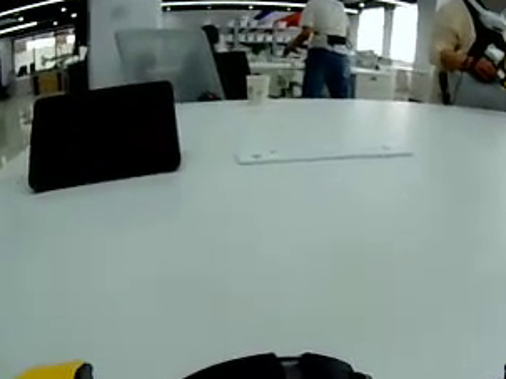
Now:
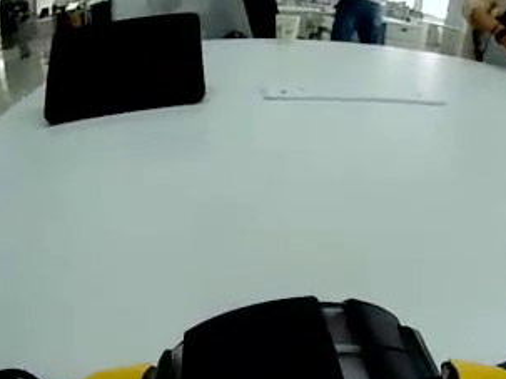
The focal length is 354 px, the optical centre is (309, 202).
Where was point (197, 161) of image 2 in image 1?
[177, 229]
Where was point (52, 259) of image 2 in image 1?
[46, 325]
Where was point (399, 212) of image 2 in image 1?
[371, 267]
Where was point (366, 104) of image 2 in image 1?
[337, 161]
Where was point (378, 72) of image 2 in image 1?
[348, 128]
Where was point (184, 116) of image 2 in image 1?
[162, 183]
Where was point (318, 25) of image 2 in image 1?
[289, 81]
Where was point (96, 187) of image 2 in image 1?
[82, 256]
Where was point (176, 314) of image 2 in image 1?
[161, 373]
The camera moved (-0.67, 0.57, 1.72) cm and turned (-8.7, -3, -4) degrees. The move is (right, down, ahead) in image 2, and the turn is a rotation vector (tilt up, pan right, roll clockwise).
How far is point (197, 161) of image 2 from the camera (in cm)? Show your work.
In image 1: (177, 229)
Lens distortion: too large to triangulate
Estimated depth ≈ 31.9 cm
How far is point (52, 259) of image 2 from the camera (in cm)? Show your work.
In image 1: (46, 325)
Lens distortion: too large to triangulate
Estimated depth ≈ 19.2 cm
